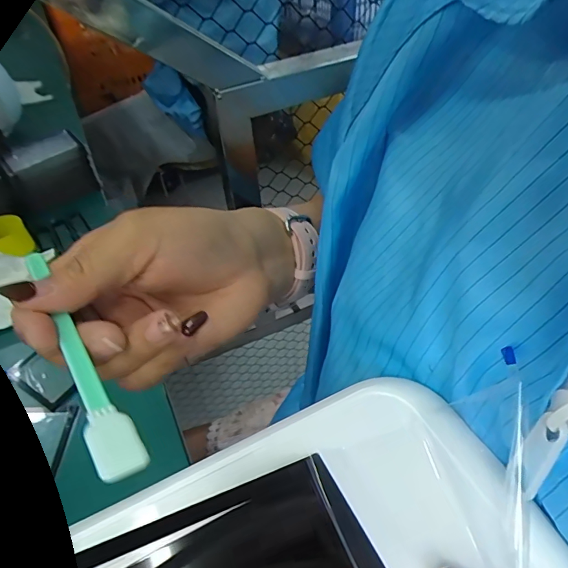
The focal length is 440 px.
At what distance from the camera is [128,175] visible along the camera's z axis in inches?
50.68

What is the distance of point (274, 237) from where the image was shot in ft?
0.790

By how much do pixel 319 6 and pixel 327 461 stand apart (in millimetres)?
311

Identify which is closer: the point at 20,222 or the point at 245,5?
the point at 245,5

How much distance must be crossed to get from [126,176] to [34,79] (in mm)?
555

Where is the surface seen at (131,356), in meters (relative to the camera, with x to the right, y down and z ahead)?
(-0.062, 0.030, 0.180)

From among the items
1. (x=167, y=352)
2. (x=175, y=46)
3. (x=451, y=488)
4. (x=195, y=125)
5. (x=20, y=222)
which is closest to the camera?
(x=451, y=488)

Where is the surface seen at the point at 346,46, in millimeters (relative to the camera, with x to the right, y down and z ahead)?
(48, -184, 340)

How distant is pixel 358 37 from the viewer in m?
0.341

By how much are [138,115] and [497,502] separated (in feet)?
3.643

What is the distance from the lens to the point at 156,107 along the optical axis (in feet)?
3.332

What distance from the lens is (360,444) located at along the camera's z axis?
141mm

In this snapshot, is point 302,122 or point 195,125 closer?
point 302,122

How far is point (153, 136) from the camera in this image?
1.094 metres

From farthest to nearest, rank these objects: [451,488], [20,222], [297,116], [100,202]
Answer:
1. [100,202]
2. [20,222]
3. [297,116]
4. [451,488]

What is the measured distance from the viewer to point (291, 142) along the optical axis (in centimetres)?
38.4

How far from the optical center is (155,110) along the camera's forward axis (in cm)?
102.8

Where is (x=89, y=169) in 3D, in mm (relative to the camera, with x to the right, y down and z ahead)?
(-226, -133, 512)

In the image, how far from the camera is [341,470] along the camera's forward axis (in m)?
0.136

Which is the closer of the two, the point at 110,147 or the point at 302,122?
the point at 302,122

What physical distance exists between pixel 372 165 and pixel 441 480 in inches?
5.12

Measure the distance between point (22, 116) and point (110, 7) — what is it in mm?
445

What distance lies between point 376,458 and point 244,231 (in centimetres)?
12.5
